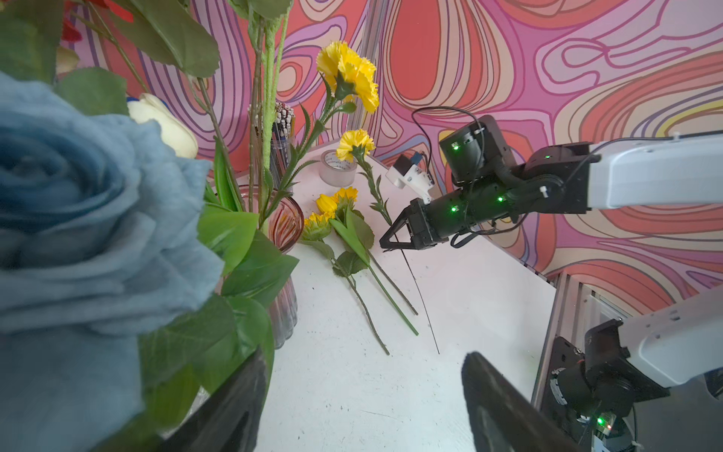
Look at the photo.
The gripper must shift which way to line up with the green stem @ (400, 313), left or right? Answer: Going by the photo, right.
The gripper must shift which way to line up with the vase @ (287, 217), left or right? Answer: Going by the photo, left.
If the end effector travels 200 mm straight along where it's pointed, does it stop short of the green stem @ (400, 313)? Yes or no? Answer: Yes.
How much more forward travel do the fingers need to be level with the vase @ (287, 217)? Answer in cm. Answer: 18.4 cm ahead.
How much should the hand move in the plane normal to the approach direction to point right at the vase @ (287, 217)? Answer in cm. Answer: In the end effector's frame, pointing the fingers straight at the vase @ (287, 217) calls for a shift of 8.2 cm left and 3.1 cm down.
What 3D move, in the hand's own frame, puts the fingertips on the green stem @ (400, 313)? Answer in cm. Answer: Move the gripper 6.7 cm right, 25.3 cm down and 27.3 cm forward.
